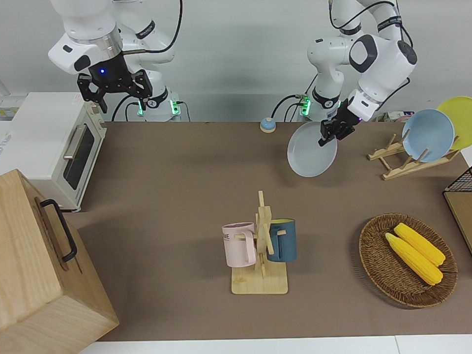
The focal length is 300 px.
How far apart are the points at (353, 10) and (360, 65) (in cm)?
41.3
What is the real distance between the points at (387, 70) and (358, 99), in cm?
9.5
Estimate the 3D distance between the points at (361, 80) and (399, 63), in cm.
10.6
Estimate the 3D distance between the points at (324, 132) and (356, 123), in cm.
9.2
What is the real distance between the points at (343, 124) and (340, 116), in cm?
3.8
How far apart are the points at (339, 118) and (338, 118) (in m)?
0.002
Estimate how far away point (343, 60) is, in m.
1.176
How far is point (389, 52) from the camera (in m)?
0.742
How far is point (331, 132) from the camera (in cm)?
92.9
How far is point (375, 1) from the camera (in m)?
0.854
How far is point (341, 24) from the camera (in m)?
1.113
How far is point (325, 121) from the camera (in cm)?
89.8
